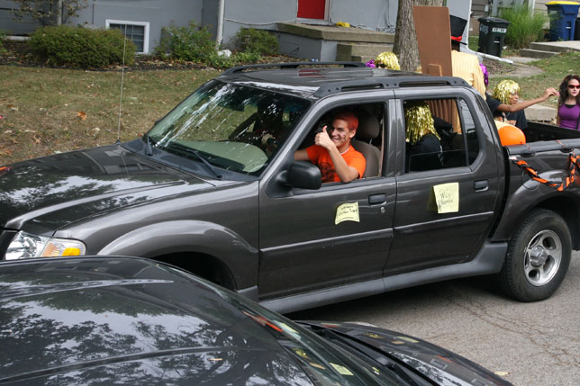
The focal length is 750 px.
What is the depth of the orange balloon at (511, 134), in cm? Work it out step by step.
Opposite edges: (498, 135), (525, 135)
True span: about 22.0 cm
Span in the image = 525 - 498 = 27 px
Distance from the camera = focal length * true span / span in the image = 750 * 22.0 / 27 = 611.1 cm
